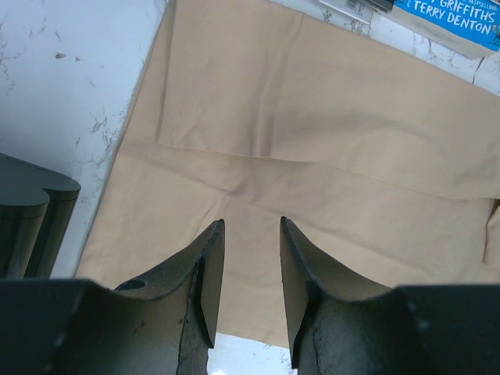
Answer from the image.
A person stands in front of the camera, facing it. Which of their hands, right or left, is nearer to the tan cloth near (398, 234)?
(A) left
(B) right
=> (A)
In the unaltered camera image, is the book near (462, 25) to the left or right of the gripper?
(A) left
(B) right
=> (B)
Which way should the gripper move sideways to back away from the book near (462, 25), left or right, from the camera's view?
(A) left
(B) right
=> (A)
